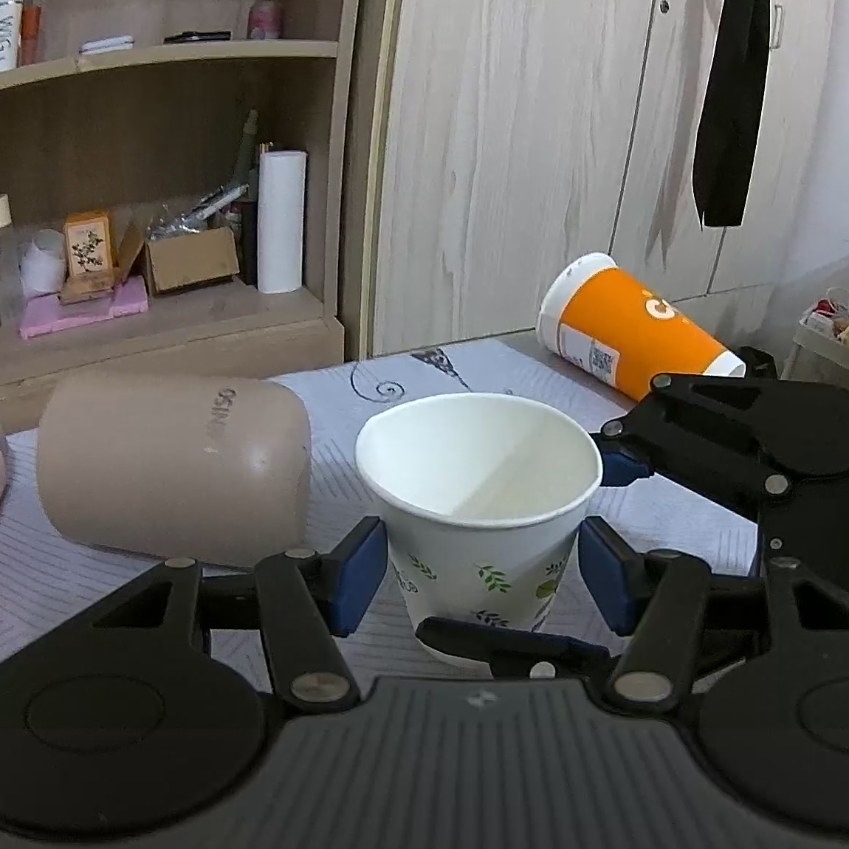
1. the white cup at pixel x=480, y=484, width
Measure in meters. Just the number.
0.050
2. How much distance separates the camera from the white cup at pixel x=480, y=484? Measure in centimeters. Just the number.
17.3
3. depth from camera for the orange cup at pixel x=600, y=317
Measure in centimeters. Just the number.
36.4
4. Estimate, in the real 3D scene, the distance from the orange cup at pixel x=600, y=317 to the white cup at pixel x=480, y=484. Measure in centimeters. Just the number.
22.3
